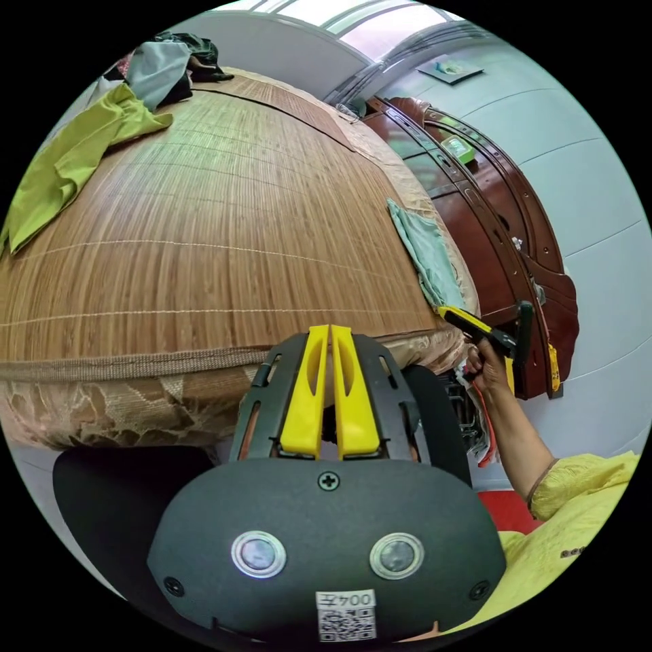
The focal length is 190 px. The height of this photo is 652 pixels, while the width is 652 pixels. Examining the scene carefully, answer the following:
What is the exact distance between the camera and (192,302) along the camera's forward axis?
0.22 metres

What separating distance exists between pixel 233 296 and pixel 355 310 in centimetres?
26.4

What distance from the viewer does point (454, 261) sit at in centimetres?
113.4

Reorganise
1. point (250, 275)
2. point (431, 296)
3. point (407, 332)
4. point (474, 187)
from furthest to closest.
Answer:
point (474, 187)
point (431, 296)
point (407, 332)
point (250, 275)

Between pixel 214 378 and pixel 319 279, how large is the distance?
0.27 metres

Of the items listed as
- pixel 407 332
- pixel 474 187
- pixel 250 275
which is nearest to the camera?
pixel 250 275

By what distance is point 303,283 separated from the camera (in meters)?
0.35

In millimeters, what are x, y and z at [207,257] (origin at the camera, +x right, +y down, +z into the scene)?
(-183, -112, 238)

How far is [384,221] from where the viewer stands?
77.0 cm

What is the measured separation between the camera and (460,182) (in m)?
1.17

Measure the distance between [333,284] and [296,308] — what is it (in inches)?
4.65

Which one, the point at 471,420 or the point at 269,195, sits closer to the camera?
the point at 269,195

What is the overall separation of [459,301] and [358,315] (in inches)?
39.32

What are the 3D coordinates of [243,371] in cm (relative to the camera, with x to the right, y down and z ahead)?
(-12.2, 5.6, 24.9)

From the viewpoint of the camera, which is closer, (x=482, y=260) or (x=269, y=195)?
(x=269, y=195)

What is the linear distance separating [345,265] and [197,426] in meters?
0.45

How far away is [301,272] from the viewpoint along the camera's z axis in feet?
1.16

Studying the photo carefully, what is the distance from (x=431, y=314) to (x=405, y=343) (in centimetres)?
31.2

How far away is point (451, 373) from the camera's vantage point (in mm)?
1036

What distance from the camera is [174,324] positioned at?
0.651 feet

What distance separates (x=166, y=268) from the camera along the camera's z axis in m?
0.20

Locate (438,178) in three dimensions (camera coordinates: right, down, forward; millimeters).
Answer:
(1013, -1438, 1264)

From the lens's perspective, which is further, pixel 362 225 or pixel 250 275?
pixel 362 225
